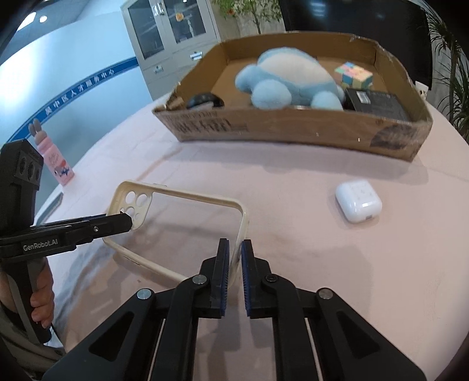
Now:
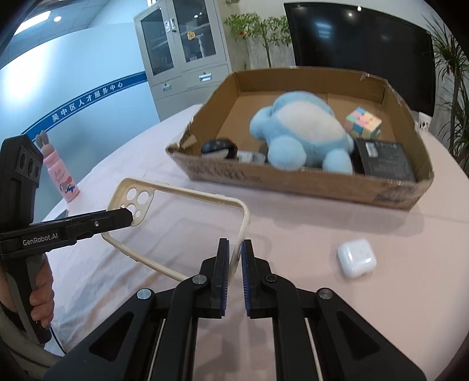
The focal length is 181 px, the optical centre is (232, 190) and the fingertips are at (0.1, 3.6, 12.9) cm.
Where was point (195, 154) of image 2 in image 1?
[181, 110]
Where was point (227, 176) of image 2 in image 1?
[214, 129]
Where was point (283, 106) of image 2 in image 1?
[267, 58]
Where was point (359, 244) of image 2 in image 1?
[359, 183]
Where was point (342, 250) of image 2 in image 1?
[341, 190]
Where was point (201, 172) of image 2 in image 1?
[188, 130]
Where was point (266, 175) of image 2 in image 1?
[252, 120]
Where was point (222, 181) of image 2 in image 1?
[209, 137]
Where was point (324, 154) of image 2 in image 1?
[311, 96]
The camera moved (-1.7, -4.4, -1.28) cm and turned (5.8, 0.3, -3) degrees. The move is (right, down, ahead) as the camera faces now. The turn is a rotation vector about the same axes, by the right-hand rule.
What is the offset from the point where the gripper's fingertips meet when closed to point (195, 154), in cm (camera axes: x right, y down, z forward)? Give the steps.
Same point in image 1: (181, 110)
Lens distortion: too large to triangulate
Estimated depth ≈ 33.6 cm
Right of the camera ≈ -7.0 cm
Down from the camera ≈ -7.0 cm
From the fingertips = (right, down, depth) - fingertips = (-7.0, -7.0, 33.6) - (0.1, 3.6, 12.9) = (-7.1, -10.6, 20.7) cm
If I closed now, would that point be between the fingertips? no
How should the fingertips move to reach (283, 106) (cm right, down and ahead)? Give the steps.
Same point in image 1: (267, 58)
Lens distortion: too large to triangulate
Estimated depth ≈ 24.1 cm
Right of the camera ≈ 7.7 cm
Down from the camera ≈ -12.5 cm
From the fingertips = (right, down, depth) - fingertips = (7.7, -12.5, 24.1) - (0.1, 3.6, 12.9) = (7.6, -16.1, 11.2) cm
If I closed now, would that point be between the fingertips? no
